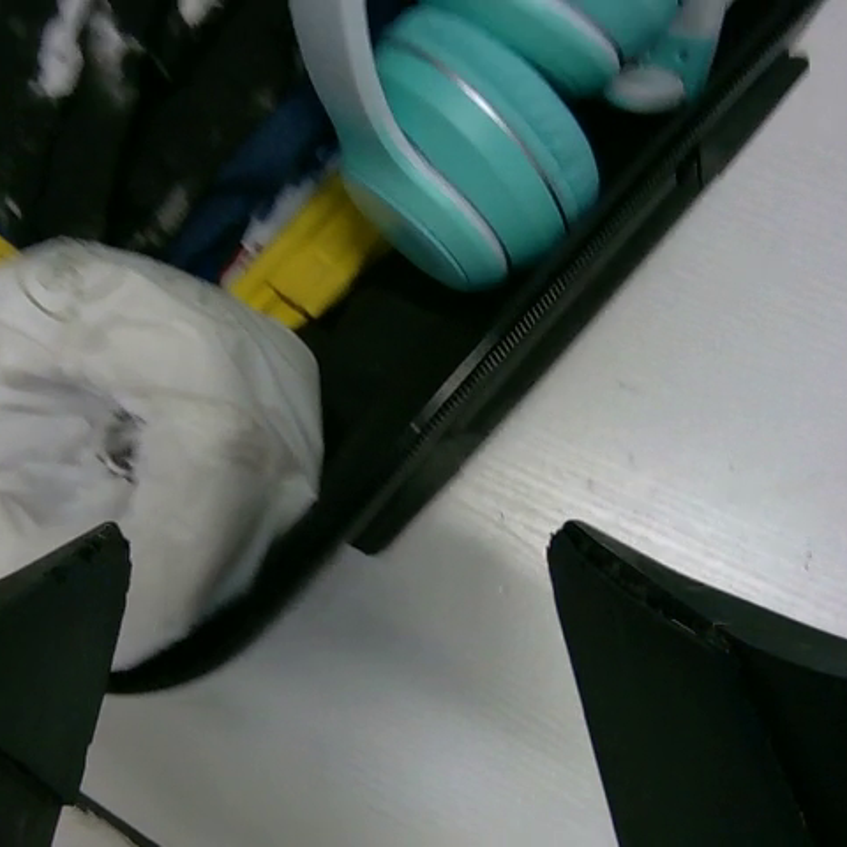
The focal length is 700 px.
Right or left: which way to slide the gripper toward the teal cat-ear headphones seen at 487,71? Right.
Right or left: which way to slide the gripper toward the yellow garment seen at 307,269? Left.
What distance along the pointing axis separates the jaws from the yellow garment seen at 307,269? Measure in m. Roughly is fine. 0.16 metres.
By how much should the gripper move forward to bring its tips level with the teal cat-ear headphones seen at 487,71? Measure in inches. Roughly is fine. 6 inches.
